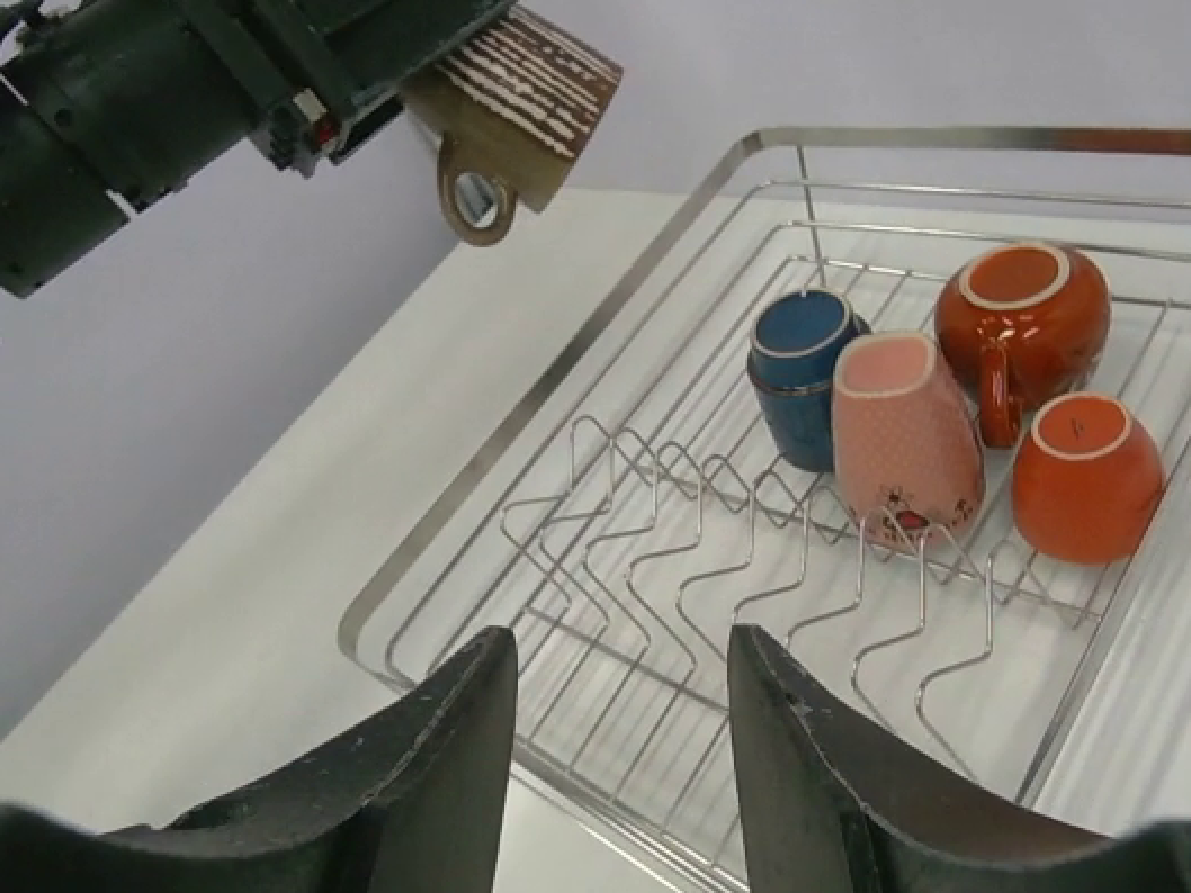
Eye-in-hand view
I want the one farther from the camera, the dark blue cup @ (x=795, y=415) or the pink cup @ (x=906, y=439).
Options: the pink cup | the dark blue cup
the dark blue cup
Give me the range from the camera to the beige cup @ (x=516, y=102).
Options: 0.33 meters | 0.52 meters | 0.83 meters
0.33 meters
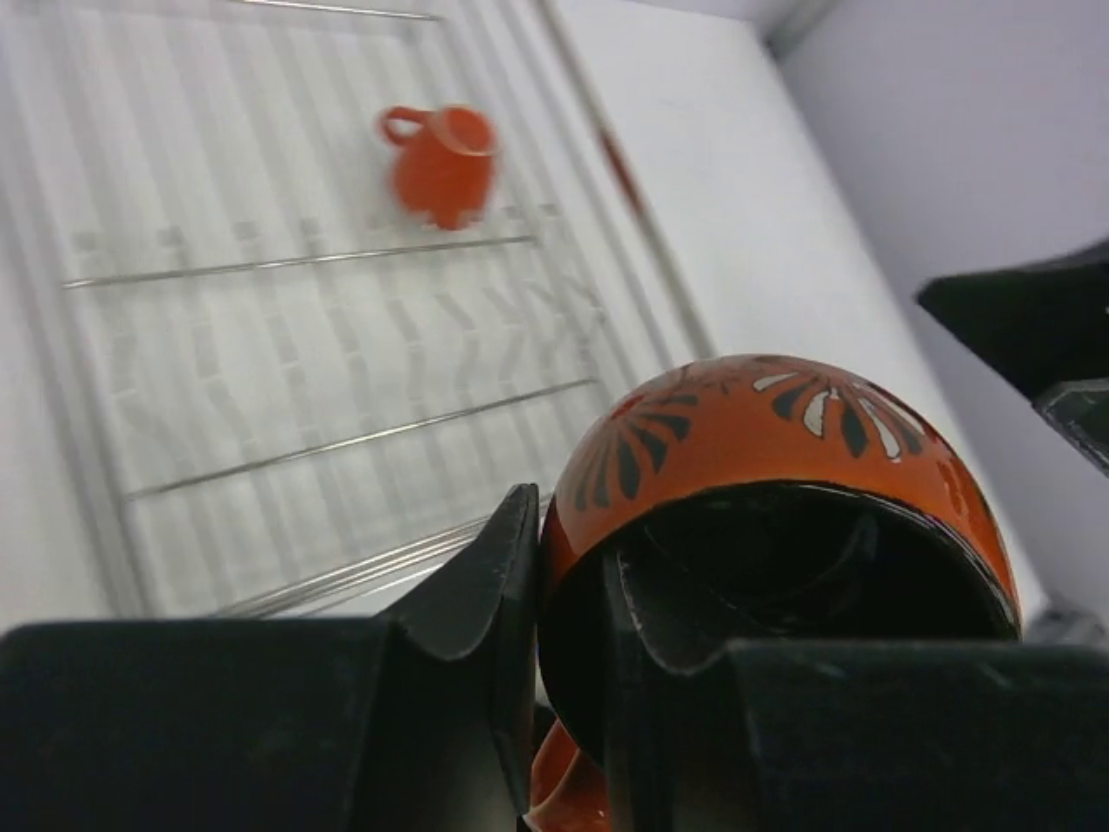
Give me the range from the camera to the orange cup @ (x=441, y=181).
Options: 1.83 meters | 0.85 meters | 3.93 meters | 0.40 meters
0.40 meters
